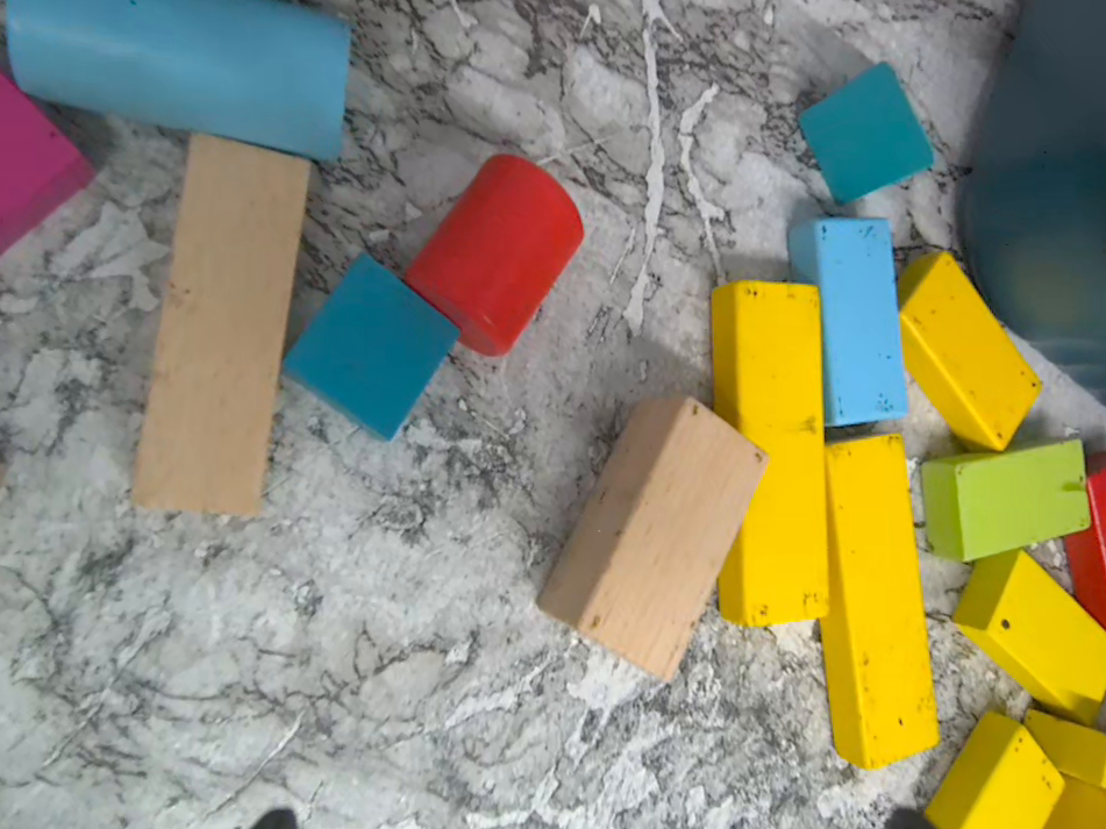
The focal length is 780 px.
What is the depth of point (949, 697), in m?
0.256
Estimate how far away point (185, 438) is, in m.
0.159
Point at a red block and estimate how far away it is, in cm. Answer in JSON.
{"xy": [487, 268], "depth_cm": 17.4}
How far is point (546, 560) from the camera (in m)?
0.203
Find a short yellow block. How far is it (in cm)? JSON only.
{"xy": [875, 621], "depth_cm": 22.7}
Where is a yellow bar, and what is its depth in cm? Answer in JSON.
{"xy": [775, 583], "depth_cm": 21.4}
